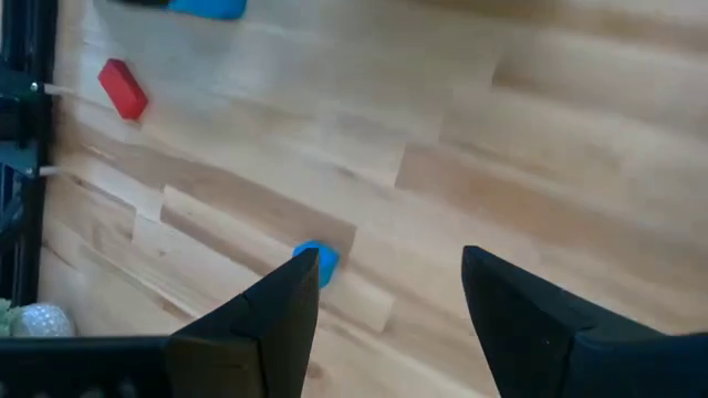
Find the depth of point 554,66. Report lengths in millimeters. That's 239 millimeters.
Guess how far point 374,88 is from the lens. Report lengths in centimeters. I'd say 28.9 centimeters.
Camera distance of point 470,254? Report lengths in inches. Approximately 3.9 inches.
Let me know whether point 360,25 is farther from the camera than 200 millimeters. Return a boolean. True
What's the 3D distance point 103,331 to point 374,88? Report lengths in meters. Just about 0.482 meters.
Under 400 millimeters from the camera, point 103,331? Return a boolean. False
